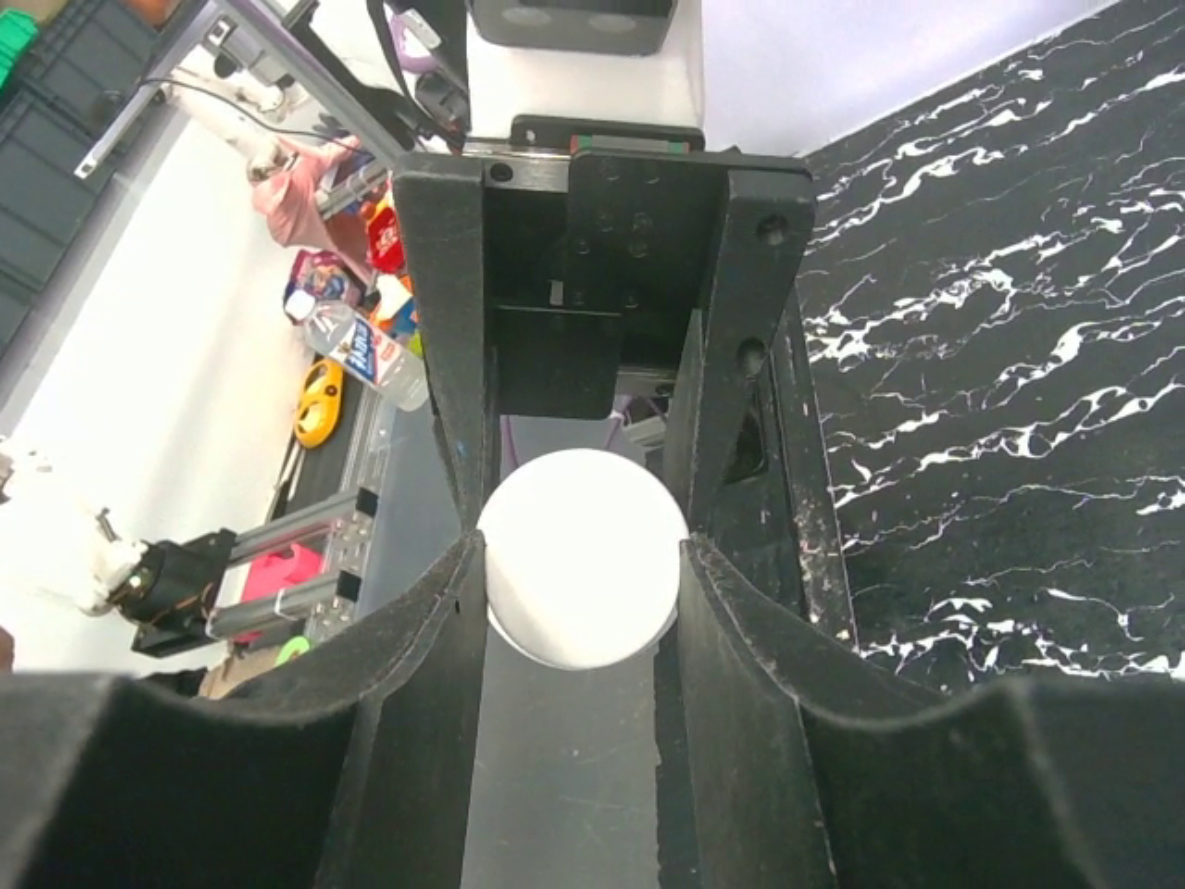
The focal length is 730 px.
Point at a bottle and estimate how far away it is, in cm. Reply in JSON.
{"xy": [339, 334], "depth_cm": 83.7}
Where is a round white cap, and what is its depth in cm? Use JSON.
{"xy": [582, 528], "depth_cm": 14.4}
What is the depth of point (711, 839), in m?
0.096
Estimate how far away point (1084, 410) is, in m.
0.468
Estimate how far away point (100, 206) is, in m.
2.277
